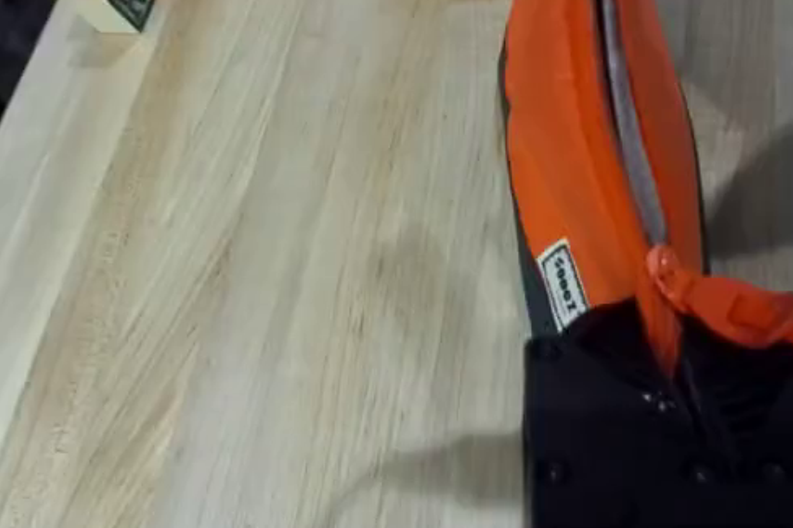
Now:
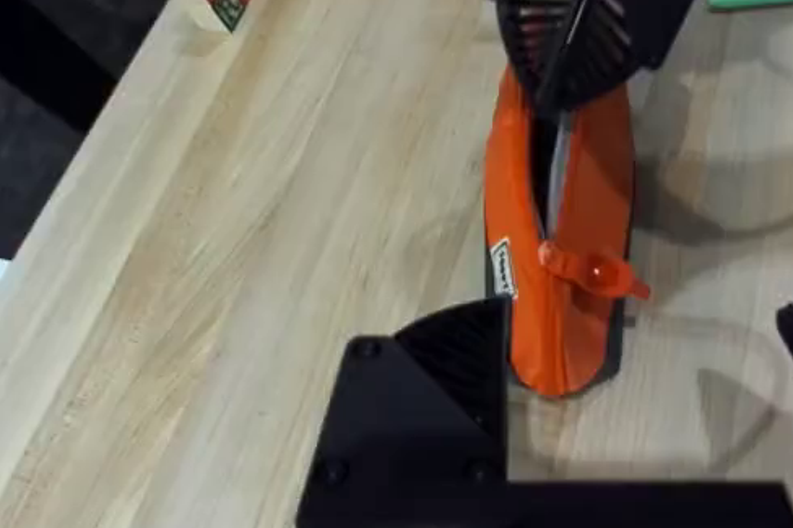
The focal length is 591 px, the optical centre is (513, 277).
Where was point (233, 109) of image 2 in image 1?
[155, 127]
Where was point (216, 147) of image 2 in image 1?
[140, 177]
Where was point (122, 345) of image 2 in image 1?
[47, 458]
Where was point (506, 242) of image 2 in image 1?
[564, 246]
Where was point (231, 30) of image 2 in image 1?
[139, 28]
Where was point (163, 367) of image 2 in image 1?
[106, 482]
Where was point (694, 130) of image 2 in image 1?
[755, 70]
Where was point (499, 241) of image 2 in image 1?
[552, 245]
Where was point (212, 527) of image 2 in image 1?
out of view
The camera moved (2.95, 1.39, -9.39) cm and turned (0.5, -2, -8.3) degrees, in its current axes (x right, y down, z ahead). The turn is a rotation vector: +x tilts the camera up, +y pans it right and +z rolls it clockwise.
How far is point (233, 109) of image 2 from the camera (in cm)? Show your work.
Match in image 1: (155, 127)
Lens distortion: small
Without the rotation = (155, 127) rotated by (-0.5, 2, 8.3) degrees = (208, 88)
Parallax in x = 208 - 233 = -25 px
Pixels from centre = 208 - 513 = -305 px
Depth = (focal length × move right - pixels from centre × move ahead) / parallax = (591 × 2.95 - (-305) × (-9.39)) / (-25) = (1743.45 - 2863.95) / (-25) = -1120.5 / (-25) = 44.8 cm
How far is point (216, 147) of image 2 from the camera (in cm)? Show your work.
Match in image 1: (140, 177)
Lens distortion: small
Without the rotation = (140, 177) rotated by (-0.5, 2, 8.3) degrees = (186, 134)
Parallax in x = 186 - 216 = -30 px
Pixels from centre = 186 - 513 = -327 px
Depth = (focal length × move right - pixels from centre × move ahead) / parallax = (591 × 2.95 - (-327) × (-9.39)) / (-30) = (1743.45 - 3070.53) / (-30) = -1327.08 / (-30) = 44.2 cm
